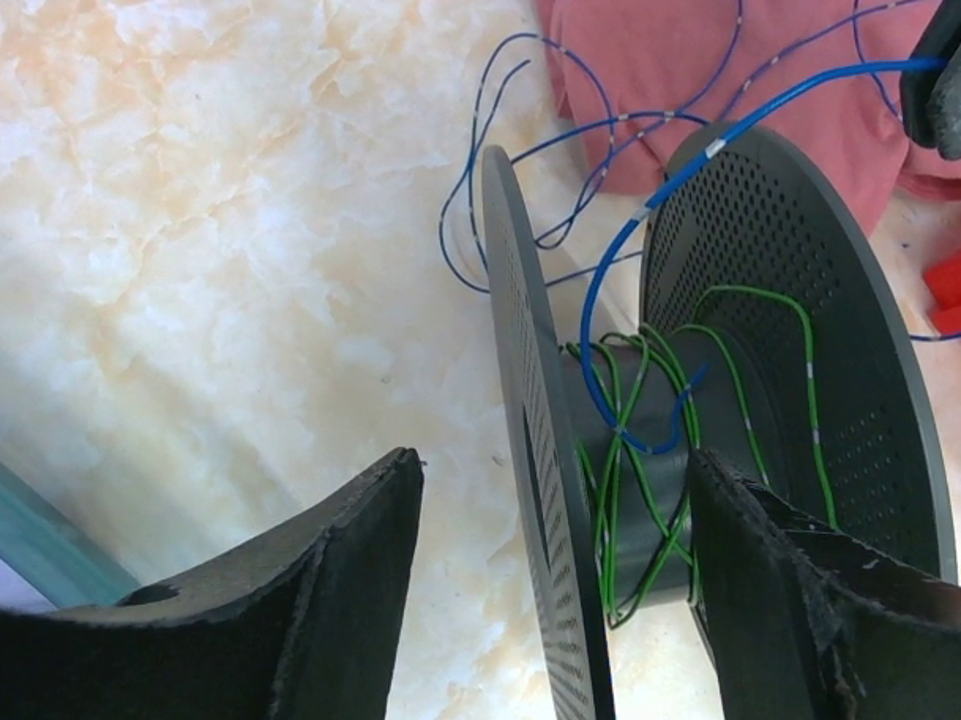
Prompt: Left/right offset of the pink cloth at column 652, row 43 with respect to the end effector? Report lengths in meters.
Response: right by 0.040 meters

Prompt: In this picture, how far from the camera is the pink cloth? Report lengths in meters.
Response: approx. 0.281 meters

